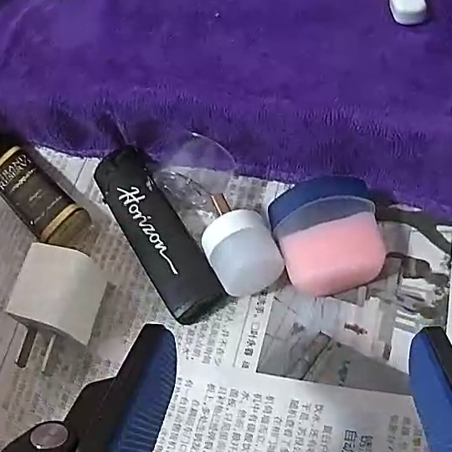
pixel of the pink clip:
no pink clip in this image
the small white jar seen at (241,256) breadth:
2.2 centimetres
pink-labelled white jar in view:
no
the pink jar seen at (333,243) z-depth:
16.6 centimetres
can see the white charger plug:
yes
